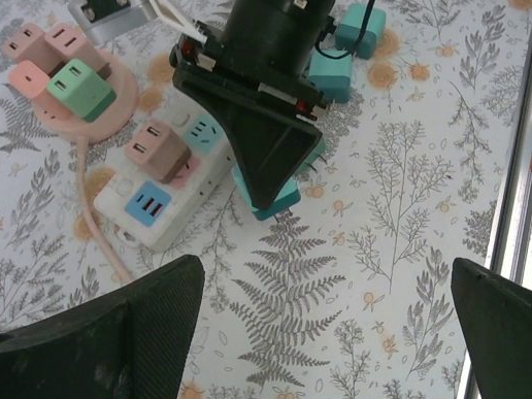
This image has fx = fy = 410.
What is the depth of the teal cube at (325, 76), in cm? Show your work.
Actual span ≈ 4.1 cm
Endpoints: (309, 74), (350, 80)
Span in the image = √((350 - 309)² + (80 - 74)²) = 41 px
Distance from the camera = focal length × actual span / span in the image = 410 × 4.1 / 41 = 41.0 cm
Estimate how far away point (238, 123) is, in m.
0.261
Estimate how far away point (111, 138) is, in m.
0.427
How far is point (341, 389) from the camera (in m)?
0.332
